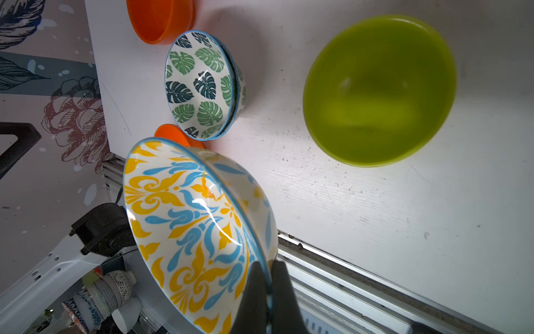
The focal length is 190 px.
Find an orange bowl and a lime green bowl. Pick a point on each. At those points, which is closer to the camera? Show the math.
Orange bowl: at (160, 19), depth ≈ 29.1 cm
Lime green bowl: at (381, 87), depth ≈ 18.6 cm
Compare the depths: 18.6 < 29.1
Closer to the camera: lime green bowl
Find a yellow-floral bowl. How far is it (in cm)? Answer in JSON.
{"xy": [203, 224], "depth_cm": 14.9}
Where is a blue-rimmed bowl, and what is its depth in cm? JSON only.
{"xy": [201, 88], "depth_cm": 28.1}
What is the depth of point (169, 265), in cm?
13.8
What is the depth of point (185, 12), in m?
0.258
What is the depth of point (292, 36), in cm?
22.7
